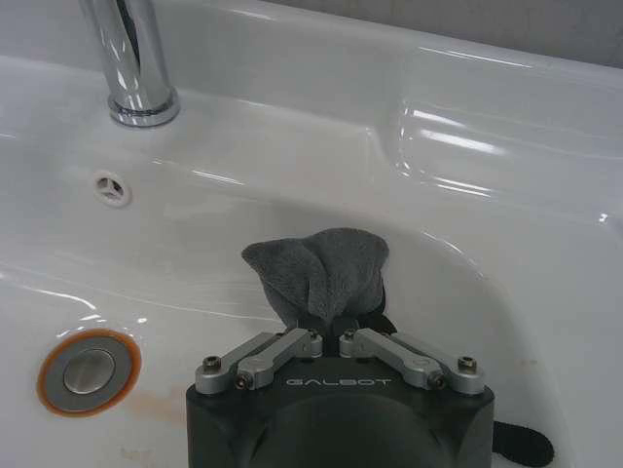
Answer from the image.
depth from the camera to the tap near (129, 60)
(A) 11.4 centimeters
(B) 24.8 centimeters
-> B
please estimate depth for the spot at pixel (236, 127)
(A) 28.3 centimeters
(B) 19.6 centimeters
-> A
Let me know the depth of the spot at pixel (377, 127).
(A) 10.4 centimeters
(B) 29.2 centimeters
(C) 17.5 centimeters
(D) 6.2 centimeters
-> B
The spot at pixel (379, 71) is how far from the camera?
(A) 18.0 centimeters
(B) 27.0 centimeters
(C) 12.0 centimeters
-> B
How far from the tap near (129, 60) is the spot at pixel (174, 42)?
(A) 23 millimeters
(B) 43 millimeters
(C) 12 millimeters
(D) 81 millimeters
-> B
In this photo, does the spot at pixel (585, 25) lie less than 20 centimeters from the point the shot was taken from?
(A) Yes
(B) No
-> B
